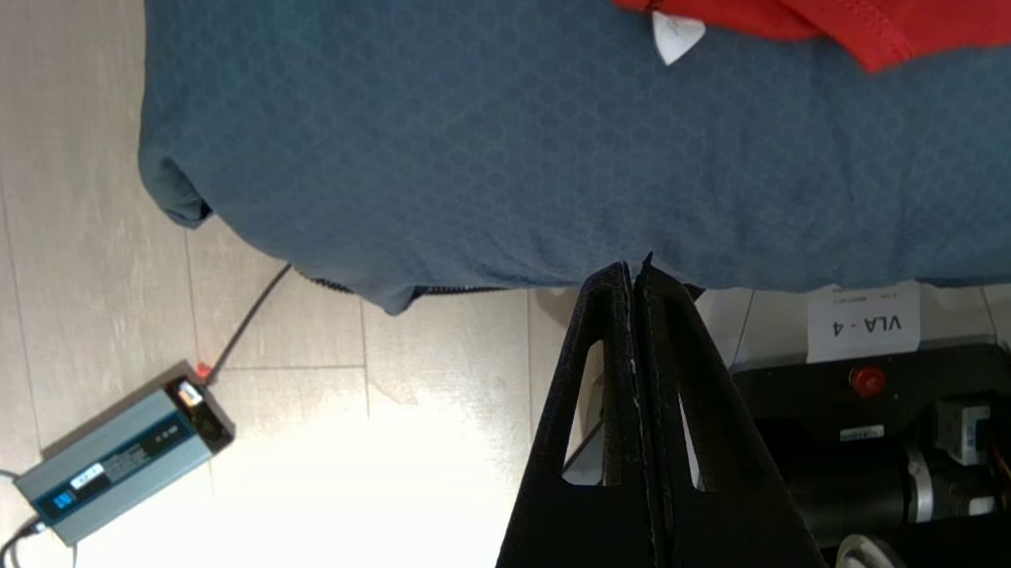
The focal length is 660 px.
### In the wrist camera image, does the white label need to be moved right or left to be at the grey charger box at pixel x=161, y=433?
left

### i need to know: does the small white tag go farther from the camera or closer to the camera when it's moved to the white label?
farther

### Is a finger opening of 70 mm wide enough for the grey charger box at pixel x=161, y=433?
No

### For a robot that picked up the small white tag, which way would it carry it to reach the white label, left or right in the frame?
right

